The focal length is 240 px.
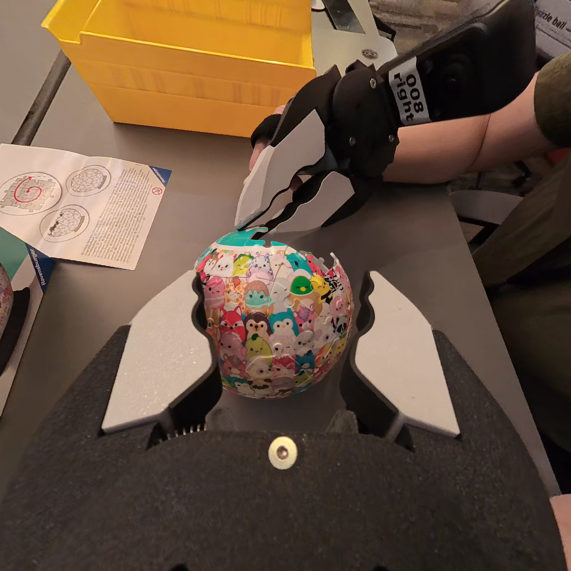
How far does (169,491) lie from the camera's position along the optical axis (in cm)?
4.4

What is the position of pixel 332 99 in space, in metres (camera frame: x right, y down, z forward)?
(0.032, -0.127, 0.163)

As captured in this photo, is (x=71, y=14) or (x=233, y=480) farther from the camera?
(x=71, y=14)

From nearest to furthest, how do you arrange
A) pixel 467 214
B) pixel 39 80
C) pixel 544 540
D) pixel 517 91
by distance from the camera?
1. pixel 544 540
2. pixel 517 91
3. pixel 39 80
4. pixel 467 214

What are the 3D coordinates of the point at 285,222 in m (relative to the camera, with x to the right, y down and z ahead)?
(0.000, -0.044, 0.167)

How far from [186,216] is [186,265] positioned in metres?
0.067

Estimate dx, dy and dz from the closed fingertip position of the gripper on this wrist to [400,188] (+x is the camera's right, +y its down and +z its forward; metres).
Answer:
(0.173, -0.137, 0.213)

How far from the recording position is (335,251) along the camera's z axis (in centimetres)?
30.1

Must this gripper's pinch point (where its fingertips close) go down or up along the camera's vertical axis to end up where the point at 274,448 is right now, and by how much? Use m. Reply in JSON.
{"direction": "down", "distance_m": 0.043}

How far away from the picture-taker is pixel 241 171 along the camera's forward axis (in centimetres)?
33.1

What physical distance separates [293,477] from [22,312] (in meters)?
0.293

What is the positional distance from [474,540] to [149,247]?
1.014 feet

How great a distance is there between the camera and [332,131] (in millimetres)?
172

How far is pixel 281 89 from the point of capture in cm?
28.8

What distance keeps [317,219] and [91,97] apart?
1.368 ft

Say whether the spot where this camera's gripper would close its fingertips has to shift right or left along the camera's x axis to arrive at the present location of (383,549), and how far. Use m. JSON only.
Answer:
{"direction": "right", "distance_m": 0.017}

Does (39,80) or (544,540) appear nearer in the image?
(544,540)

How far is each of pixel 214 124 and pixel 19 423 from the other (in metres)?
0.386

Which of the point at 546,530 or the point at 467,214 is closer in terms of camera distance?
the point at 546,530

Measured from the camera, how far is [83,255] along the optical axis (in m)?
0.255

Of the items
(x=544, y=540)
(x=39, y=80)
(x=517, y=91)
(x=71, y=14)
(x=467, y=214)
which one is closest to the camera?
(x=544, y=540)

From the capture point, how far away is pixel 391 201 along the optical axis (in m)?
0.345

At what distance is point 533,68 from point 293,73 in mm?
233

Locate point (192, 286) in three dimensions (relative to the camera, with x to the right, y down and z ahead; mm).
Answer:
(-41, 0, 106)

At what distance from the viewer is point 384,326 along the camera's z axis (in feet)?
0.288

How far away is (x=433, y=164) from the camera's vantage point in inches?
12.85

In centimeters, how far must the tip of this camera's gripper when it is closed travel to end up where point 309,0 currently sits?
47.1
